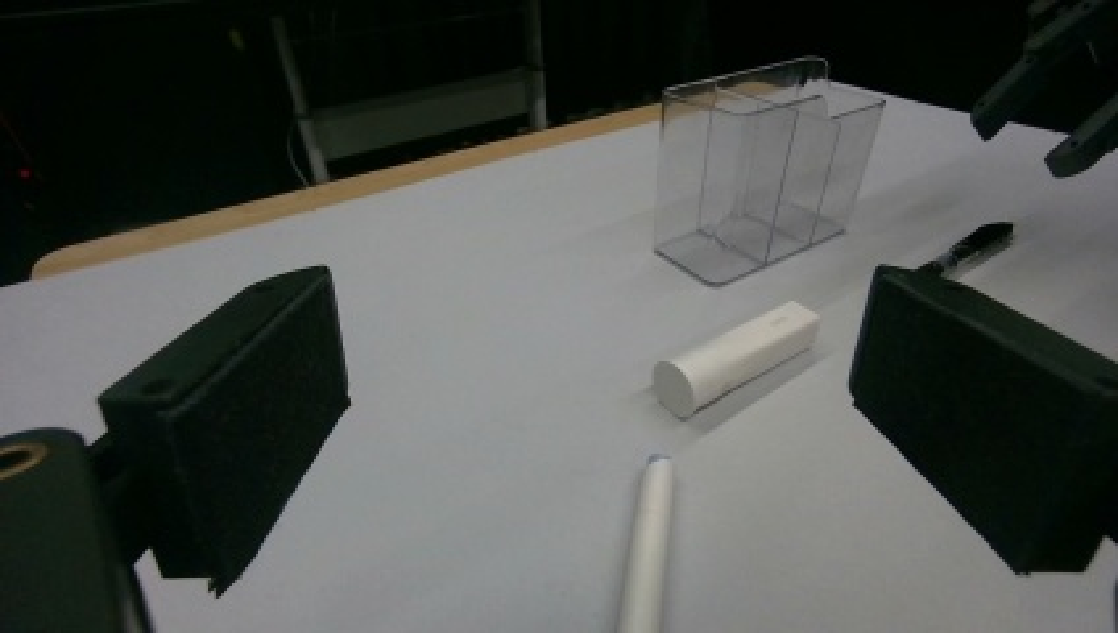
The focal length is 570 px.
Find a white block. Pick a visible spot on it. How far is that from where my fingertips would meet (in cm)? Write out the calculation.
Where the fingertips would meet: pixel (610, 327), depth ≈ 11.2 cm
White block: pixel (736, 357), depth ≈ 26.0 cm
Forward = object depth - fingertip depth = 26.0 - 11.2 = 14.8 cm
Right of the fingertips ≈ 7.1 cm
Down from the fingertips ≈ 1.6 cm
Straight-line distance = √(forward² + right² + down²) = √(14.8² + 7.1² + 1.6²) = 16.5 cm
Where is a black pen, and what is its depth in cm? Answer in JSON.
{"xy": [969, 246], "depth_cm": 35.0}
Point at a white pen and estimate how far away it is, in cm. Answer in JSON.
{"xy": [647, 555], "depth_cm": 19.3}
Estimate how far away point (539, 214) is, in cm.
43.1
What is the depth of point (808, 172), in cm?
32.9
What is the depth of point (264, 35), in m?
1.55
